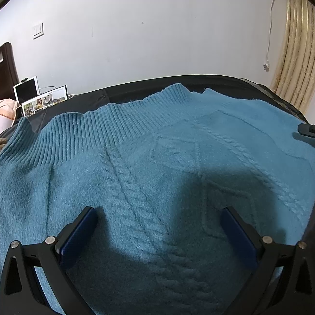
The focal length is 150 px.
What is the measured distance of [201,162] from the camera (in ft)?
0.46

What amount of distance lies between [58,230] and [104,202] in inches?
1.86

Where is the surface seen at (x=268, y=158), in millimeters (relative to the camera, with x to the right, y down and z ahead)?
(134, 0, 143)

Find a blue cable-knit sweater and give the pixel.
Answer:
[152, 155]

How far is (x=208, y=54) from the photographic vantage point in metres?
0.72

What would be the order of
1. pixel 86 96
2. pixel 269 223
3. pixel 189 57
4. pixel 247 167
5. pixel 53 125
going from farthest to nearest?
pixel 189 57 > pixel 86 96 > pixel 53 125 > pixel 247 167 > pixel 269 223

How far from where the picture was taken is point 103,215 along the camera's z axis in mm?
103

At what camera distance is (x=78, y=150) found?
0.15m

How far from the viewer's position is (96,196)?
0.375 ft

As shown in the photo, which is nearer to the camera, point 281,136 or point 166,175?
point 166,175

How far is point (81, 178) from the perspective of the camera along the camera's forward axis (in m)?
0.13

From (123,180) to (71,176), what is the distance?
2.21 inches

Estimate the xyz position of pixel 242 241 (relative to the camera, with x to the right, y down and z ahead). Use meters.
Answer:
(0.052, 0.050, 0.069)

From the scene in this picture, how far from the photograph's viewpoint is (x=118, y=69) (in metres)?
0.73

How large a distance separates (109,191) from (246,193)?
0.397 ft

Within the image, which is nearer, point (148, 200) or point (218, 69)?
point (148, 200)

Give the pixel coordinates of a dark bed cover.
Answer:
(280, 101)

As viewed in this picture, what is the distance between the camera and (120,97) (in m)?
0.29

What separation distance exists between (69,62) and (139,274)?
3.204ft
